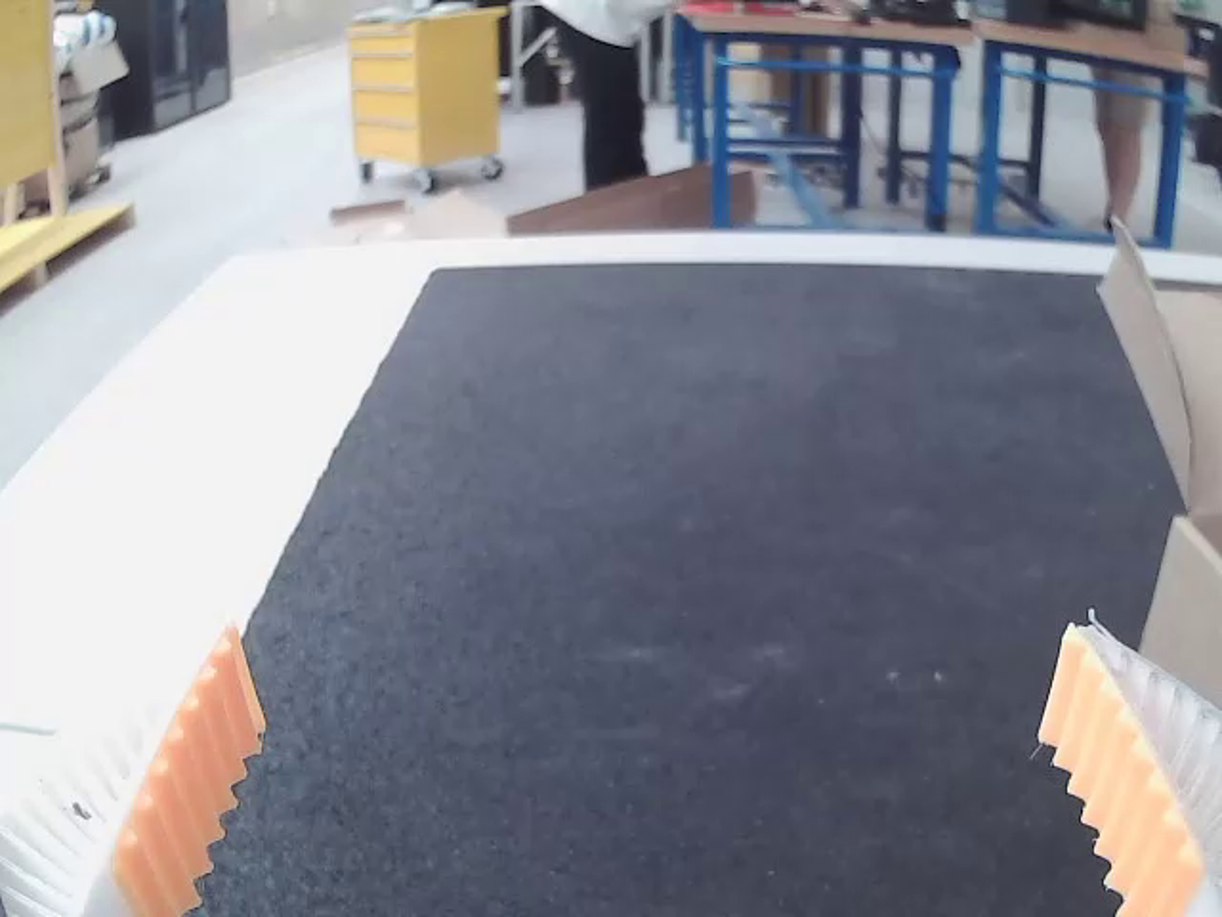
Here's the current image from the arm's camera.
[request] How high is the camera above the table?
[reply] 10.9 inches
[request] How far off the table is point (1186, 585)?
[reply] 2.8 inches
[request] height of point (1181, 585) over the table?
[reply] 2.7 inches
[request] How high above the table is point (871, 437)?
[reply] 0.0 inches
